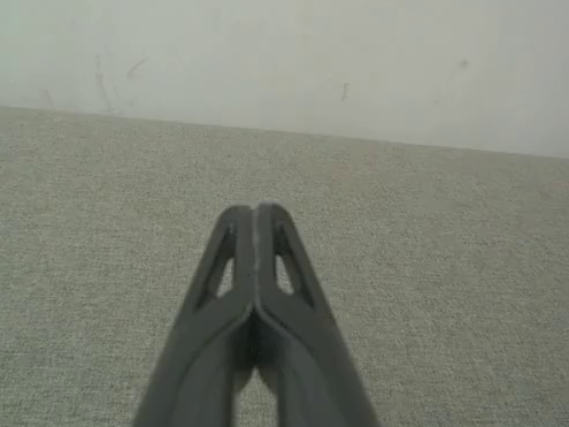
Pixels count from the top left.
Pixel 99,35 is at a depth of 22.1 inches.
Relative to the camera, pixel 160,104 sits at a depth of 24.2 inches.
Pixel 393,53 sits 23.5 inches from the camera.
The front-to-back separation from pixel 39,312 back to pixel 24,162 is 4.3 inches.
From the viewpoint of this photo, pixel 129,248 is 12.0 inches away.
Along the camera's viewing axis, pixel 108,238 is 12.1 inches out.
